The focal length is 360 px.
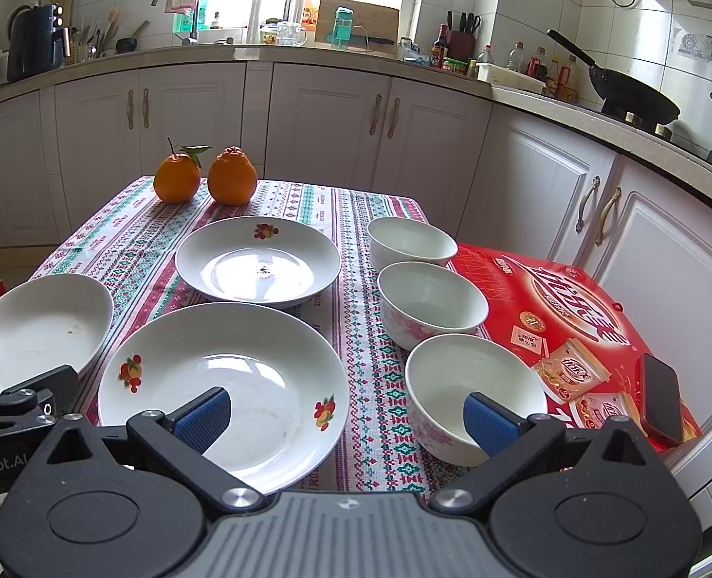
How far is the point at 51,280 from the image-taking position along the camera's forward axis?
11.13 inches

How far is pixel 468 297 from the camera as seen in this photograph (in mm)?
356

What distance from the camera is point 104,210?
482mm

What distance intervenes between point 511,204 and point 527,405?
36.56 inches

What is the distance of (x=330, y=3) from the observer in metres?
1.19

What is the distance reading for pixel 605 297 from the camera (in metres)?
0.54

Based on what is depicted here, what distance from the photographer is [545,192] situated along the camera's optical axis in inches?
33.73

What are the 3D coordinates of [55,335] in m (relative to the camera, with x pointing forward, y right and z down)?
(0.259, -0.290, 0.040)

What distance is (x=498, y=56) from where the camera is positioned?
1.17 meters

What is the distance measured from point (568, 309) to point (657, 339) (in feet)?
0.83

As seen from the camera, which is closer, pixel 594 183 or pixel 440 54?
pixel 594 183

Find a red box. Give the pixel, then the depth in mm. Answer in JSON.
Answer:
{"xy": [580, 316], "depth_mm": 472}

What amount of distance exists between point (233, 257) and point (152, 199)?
0.853ft

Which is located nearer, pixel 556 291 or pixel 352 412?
pixel 352 412

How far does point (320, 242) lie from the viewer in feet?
1.41

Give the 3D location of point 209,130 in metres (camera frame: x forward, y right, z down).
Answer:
(1.049, -0.478, -0.532)

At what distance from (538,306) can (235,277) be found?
406 mm

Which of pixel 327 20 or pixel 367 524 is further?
pixel 327 20
